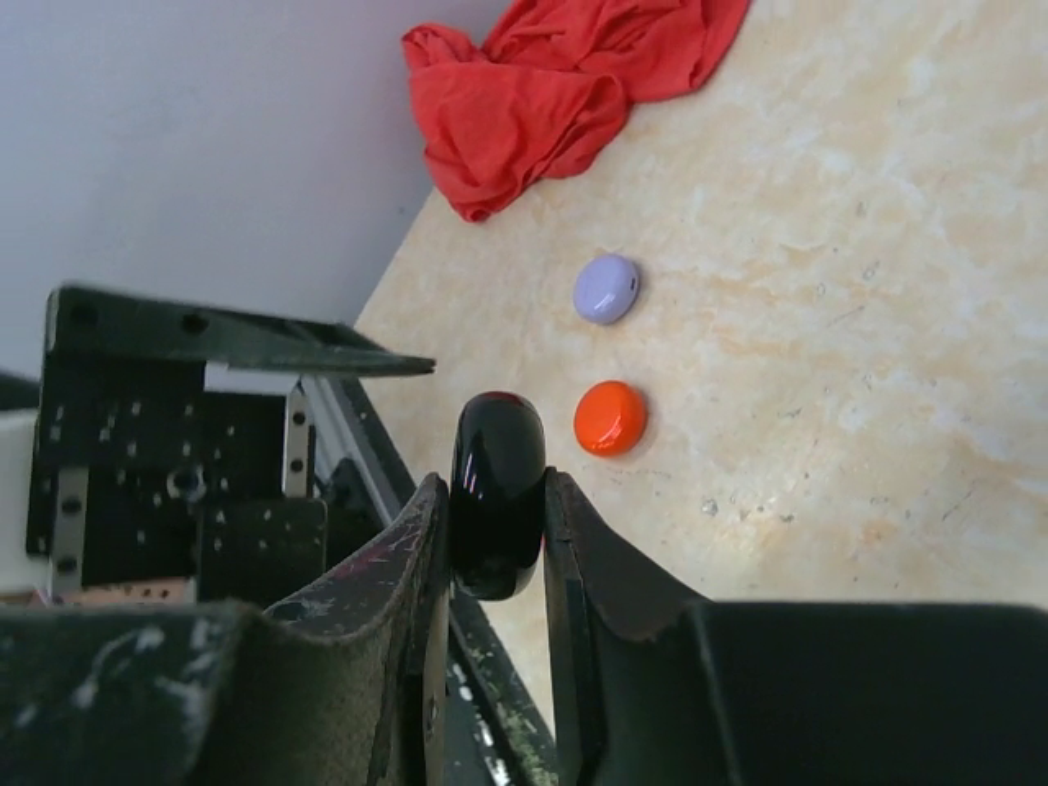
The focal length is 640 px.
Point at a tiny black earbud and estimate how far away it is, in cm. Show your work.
Location: (500, 441)
Edges: (494, 600), (500, 394)
Apparent span = √((500 - 494)² + (600 - 394)²) = 206 px
Physical span ≈ 4.6 cm
Distance = focal length · physical span / apparent span = 640 · 4.6 / 206 = 14.3 cm
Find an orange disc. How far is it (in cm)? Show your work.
Location: (613, 413)
Edges: (598, 453), (622, 382)
Apparent span = √((622 - 598)² + (453 - 382)²) = 75 px
Physical span ≈ 4.6 cm
Distance = focal length · physical span / apparent span = 640 · 4.6 / 75 = 39.3 cm
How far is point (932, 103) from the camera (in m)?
0.325
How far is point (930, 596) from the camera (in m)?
0.259
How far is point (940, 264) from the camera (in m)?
0.297
